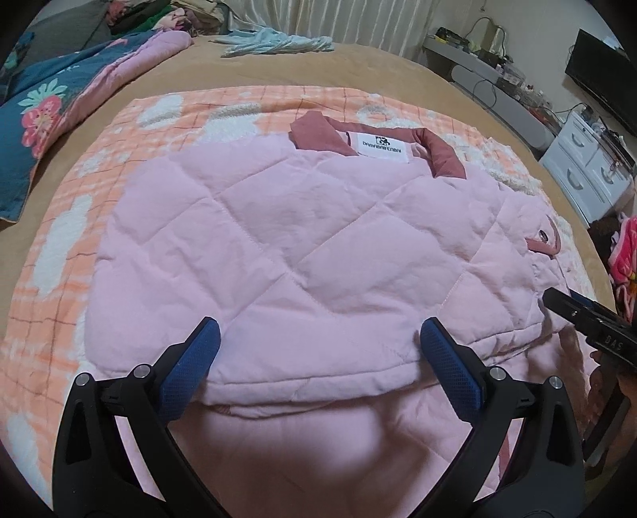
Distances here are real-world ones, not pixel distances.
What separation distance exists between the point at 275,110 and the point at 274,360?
38.5cm

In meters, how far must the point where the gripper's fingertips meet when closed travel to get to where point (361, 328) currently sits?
0.032

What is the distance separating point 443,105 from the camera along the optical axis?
0.574m

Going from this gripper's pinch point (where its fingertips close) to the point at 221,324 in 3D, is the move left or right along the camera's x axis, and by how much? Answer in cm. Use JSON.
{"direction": "left", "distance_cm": 4.4}

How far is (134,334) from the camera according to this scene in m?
0.090

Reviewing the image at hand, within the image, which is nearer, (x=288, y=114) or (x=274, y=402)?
(x=274, y=402)

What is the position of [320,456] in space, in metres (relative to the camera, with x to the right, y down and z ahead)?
(0.001, 0.111, 0.100)

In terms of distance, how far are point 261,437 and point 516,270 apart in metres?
0.206

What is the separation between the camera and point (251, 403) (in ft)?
0.313

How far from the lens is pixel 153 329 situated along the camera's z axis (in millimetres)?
94

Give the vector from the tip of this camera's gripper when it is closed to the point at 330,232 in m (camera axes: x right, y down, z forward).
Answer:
(0.007, -0.046, 0.004)

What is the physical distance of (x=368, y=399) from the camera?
127mm

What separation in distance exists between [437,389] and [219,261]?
0.160m

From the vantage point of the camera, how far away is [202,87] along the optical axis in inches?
16.00

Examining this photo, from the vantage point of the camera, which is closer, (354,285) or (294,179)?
(354,285)

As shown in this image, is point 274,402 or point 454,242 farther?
point 454,242

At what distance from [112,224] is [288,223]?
4.95 inches

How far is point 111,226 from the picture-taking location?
0.405 ft

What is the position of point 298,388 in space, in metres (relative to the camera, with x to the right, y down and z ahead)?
(-0.008, 0.057, 0.093)

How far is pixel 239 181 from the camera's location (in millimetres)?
152

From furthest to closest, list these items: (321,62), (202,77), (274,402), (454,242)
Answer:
1. (321,62)
2. (202,77)
3. (454,242)
4. (274,402)

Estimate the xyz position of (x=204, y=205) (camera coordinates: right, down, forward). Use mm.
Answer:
(-71, -31, 140)

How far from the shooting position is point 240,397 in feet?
0.300

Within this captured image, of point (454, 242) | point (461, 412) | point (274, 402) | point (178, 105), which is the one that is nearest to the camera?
point (461, 412)

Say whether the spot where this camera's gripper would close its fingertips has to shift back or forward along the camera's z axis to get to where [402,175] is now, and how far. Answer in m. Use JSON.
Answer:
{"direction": "forward", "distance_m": 0.039}

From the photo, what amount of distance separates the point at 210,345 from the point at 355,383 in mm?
64

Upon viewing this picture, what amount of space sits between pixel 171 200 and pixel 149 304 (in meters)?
0.074
